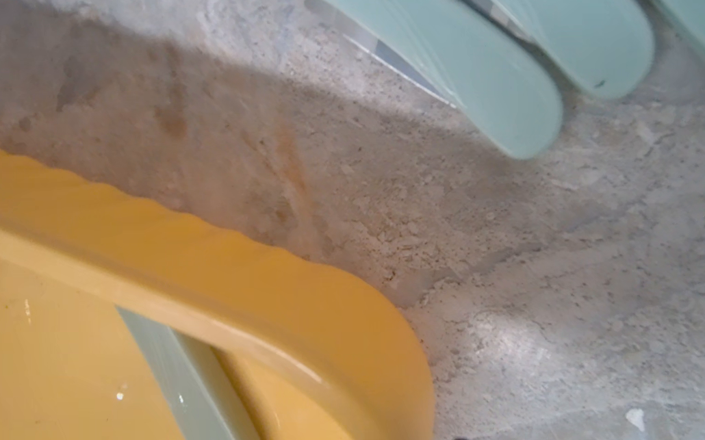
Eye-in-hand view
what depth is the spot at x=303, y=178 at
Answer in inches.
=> 5.9 inches
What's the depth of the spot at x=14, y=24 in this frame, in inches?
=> 6.8 inches
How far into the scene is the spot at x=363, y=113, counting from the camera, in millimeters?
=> 138 millimeters
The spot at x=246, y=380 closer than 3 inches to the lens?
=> No
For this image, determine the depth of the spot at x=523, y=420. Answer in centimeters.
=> 14.4 centimeters
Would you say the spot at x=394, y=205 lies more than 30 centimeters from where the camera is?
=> No
